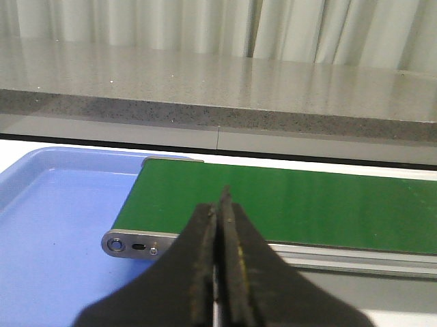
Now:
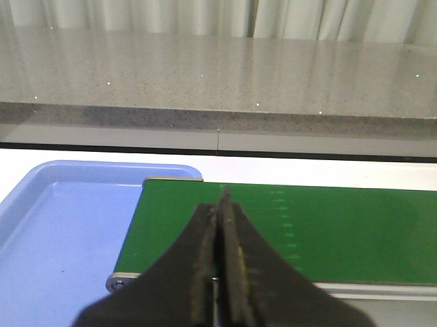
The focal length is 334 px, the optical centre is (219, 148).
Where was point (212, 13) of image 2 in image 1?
[213, 33]
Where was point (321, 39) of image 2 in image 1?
[317, 62]
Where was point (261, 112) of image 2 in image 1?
[262, 110]
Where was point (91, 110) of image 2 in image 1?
[92, 101]
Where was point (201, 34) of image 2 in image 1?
[202, 52]
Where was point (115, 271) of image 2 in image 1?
[112, 228]
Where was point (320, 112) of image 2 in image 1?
[320, 113]
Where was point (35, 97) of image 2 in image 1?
[38, 87]
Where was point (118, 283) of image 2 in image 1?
[115, 241]
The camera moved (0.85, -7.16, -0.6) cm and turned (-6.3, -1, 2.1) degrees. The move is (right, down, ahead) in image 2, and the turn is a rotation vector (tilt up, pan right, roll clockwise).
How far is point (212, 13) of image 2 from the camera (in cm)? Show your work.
Match in image 1: (213, 33)
Lens distortion: small
Without the rotation = (213, 33) rotated by (6.3, 1, -2.1) degrees = (214, -10)
Parallax in y = -10 - 13 = -23 px
Pixels from centre = -10 - 148 = -158 px
Depth = (focal length * move down - pixels from centre * move ahead) / parallax = (334 * (-7.16) - (-158) * (-0.6)) / (-23) = (-2391.44 - 94.8) / (-23) = -2486.24 / (-23) = 108.1 cm
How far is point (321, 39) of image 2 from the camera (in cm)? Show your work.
Match in image 1: (317, 62)
Lens distortion: small
Without the rotation = (317, 62) rotated by (6.3, 1, -2.1) degrees = (323, 17)
Parallax in y = 17 - 39 = -22 px
Pixels from centre = 17 - 148 = -131 px
Depth = (focal length * move down - pixels from centre * move ahead) / parallax = (334 * (-7.16) - (-131) * (-0.6)) / (-22) = (-2391.44 - 78.6) / (-22) = -2470.04 / (-22) = 112.3 cm
